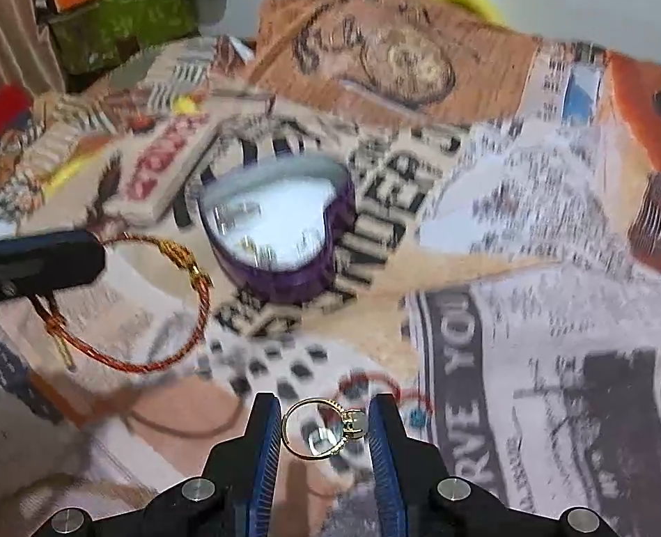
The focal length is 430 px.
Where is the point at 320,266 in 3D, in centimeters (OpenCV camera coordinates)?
(-0.5, -0.1, 24.0)

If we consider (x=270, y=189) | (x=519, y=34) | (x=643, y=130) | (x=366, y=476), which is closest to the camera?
(x=366, y=476)

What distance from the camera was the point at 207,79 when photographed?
0.902 meters

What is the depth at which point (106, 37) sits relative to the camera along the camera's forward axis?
1225mm

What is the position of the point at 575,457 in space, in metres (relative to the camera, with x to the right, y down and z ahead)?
(0.109, 0.080, 0.154)

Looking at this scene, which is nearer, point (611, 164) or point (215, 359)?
point (215, 359)

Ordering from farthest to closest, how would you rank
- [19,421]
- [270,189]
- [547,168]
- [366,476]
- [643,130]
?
[643,130], [547,168], [270,189], [19,421], [366,476]

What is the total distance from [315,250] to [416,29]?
46.2 centimetres

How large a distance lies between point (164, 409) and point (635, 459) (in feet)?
0.730

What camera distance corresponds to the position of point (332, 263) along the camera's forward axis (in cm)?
24.9

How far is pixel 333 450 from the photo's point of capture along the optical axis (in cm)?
15.6

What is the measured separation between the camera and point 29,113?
86.3cm

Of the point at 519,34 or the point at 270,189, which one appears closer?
the point at 270,189

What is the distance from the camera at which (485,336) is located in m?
0.187

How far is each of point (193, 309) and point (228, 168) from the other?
12.6cm

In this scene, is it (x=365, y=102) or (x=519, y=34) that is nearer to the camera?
(x=365, y=102)

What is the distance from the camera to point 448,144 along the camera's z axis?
0.332m

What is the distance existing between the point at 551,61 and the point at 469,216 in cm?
51.7

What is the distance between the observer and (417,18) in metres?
0.553

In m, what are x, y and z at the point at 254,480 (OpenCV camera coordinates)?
(-0.015, 0.041, 0.076)

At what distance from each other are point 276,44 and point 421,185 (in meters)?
0.351

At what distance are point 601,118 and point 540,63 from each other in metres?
0.158

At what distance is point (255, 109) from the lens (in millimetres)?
509
